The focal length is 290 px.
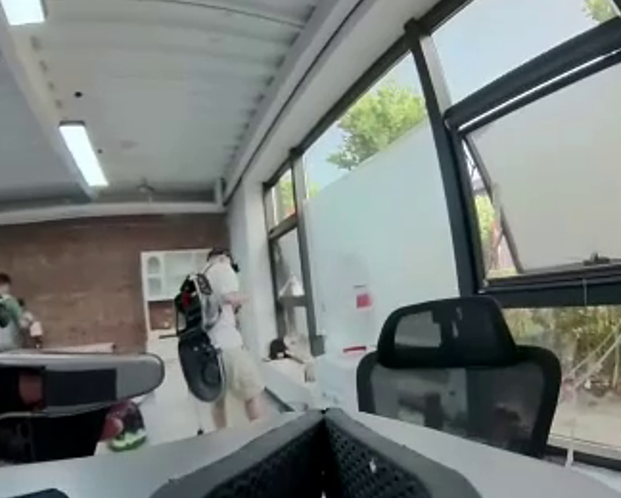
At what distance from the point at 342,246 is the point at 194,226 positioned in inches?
110.23

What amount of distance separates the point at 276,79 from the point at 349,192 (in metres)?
1.07

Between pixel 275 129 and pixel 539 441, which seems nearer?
pixel 539 441

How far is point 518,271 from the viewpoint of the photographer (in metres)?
1.19

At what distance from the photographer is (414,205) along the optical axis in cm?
152.4

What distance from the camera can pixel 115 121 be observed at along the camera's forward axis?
231.4 centimetres

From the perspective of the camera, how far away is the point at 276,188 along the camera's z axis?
3.48 metres

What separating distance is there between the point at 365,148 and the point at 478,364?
65.48 inches

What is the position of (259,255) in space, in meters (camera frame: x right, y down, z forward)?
(-0.617, 0.078, 3.478)

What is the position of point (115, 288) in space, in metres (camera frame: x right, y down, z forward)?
(-2.713, 0.506, 3.583)

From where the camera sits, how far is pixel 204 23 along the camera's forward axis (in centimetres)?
154.9

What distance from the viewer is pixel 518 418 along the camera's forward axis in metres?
0.48

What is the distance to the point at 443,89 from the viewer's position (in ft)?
4.22

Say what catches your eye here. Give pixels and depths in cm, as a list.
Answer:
- chair (460,361): 60.5 cm

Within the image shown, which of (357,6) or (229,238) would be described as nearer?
(357,6)

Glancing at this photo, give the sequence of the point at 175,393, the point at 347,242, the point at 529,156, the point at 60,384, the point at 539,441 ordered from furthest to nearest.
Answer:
the point at 175,393, the point at 347,242, the point at 529,156, the point at 539,441, the point at 60,384

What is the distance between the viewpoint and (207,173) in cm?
376.3

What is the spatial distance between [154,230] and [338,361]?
3691 mm
